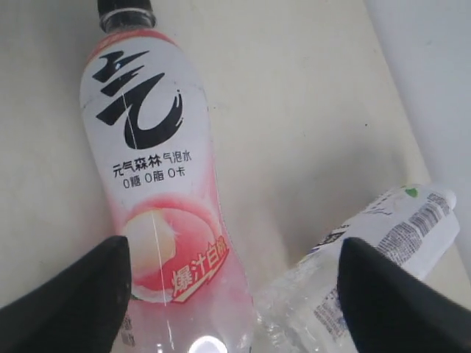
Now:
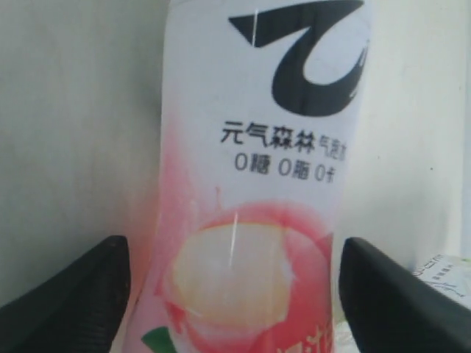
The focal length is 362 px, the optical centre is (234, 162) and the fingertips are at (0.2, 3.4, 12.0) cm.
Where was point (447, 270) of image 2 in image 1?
[385, 199]
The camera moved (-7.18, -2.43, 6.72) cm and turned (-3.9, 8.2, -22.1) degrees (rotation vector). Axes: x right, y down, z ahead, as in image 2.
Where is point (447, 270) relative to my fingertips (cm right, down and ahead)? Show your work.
Same point in image 1: (385, 199)
Lens distortion: small
Corrected for the turn = (385, 199) rotated by (3.9, -8.2, 22.1) degrees = (309, 215)
Disparity in x = 309 - 447 = -138 px
Pixels from centre = 309 - 234 = 75 px
Depth = (focal length * move right - pixels from centre * move ahead) / disparity = (362 * (-7.18) - 75 * 6.72) / (-138) = (-2599.16 - 504) / (-138) = -3103.16 / (-138) = 22.5 cm
Right of the camera: about 13.1 cm
Down from the camera: about 6.6 cm
Offset = (right, down, depth) - fingertips = (13.1, 6.6, 22.5) - (0.2, 3.4, 12.0) = (12.9, 3.2, 10.5) cm
Is that point where the fingertips would close? no
